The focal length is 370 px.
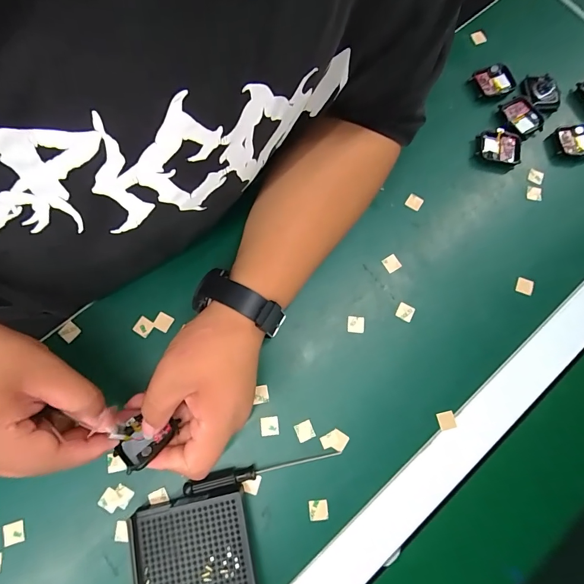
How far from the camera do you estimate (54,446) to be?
0.769ft

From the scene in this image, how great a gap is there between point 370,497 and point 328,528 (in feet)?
0.144

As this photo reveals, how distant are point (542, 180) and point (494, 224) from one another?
6.8 centimetres

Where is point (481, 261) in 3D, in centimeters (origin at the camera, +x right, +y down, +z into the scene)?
(19.5, -3.2, 38.1)

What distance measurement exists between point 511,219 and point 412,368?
201 millimetres

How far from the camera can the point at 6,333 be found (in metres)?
0.248

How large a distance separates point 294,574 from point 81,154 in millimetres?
342

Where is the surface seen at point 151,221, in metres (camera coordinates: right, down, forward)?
(-0.097, -0.049, 0.255)

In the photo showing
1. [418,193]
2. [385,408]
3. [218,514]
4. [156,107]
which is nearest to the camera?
[156,107]

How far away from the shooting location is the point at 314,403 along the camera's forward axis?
13.31 inches

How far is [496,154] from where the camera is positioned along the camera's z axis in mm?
393

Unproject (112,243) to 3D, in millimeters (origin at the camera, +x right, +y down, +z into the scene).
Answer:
(-132, -36, 271)

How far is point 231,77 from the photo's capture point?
0.184 m

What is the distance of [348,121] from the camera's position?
310mm

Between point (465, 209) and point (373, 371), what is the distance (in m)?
0.201

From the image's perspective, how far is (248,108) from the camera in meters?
0.203

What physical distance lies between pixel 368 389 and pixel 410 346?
58 millimetres

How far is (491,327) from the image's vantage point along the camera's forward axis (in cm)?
36.1

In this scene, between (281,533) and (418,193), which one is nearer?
(281,533)

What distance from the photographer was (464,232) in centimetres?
38.8

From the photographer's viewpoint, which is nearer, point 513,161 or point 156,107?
point 156,107

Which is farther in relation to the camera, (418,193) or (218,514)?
(418,193)

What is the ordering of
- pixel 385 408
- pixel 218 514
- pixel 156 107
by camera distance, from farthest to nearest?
1. pixel 385 408
2. pixel 218 514
3. pixel 156 107
